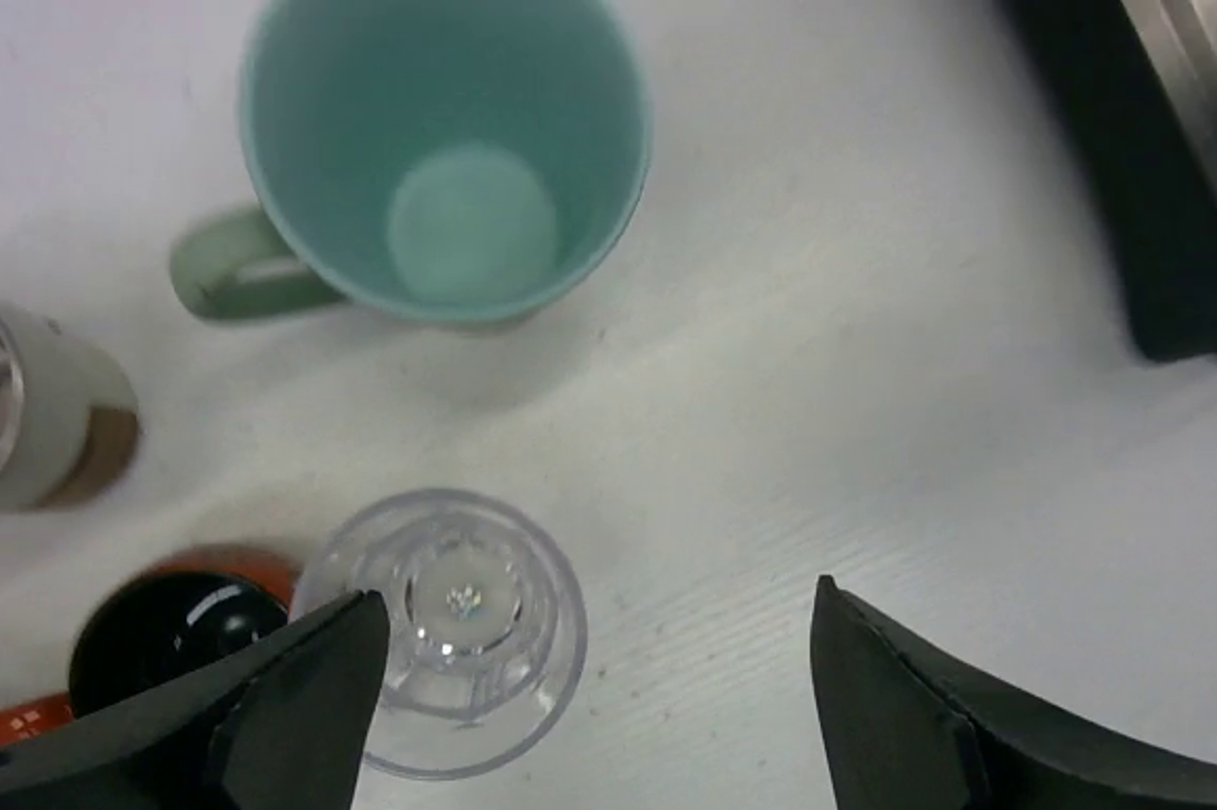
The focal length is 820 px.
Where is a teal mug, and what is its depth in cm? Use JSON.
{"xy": [447, 152], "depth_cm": 29.9}
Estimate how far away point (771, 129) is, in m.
0.329
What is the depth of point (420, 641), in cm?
31.6
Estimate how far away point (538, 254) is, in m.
0.309
